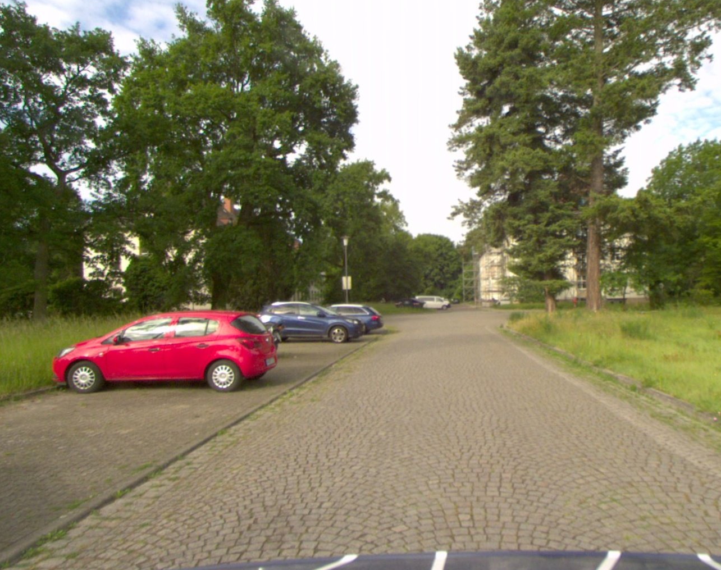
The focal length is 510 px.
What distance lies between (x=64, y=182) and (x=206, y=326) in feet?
86.9

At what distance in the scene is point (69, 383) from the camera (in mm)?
10068

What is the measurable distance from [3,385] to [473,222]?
101 feet

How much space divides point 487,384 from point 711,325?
1327 centimetres

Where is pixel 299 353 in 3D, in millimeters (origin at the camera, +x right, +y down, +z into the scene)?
(-1814, 2263, 17384)

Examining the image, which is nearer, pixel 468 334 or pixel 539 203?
pixel 468 334

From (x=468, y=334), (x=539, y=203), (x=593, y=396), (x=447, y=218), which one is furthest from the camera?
(x=447, y=218)

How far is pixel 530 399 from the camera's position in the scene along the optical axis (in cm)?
803

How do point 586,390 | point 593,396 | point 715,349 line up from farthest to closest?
point 715,349, point 586,390, point 593,396

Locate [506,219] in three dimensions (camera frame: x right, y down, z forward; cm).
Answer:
(942, -414, 3122)

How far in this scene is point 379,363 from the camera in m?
13.5

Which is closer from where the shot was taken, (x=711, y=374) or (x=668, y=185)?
(x=711, y=374)

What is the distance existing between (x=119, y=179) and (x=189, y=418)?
33.0m

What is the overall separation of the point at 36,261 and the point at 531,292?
4527cm

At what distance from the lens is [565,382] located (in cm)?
952

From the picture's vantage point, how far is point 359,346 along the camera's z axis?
19.2 metres

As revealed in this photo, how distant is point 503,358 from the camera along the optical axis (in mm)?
13625

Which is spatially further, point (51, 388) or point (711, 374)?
point (51, 388)

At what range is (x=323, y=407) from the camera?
8.42m

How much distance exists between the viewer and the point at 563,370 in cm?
1147

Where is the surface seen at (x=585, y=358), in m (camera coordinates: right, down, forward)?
(5.63, 1.80, 11.86)

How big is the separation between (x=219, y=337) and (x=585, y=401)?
6.49 m

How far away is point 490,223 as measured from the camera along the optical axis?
1199 inches
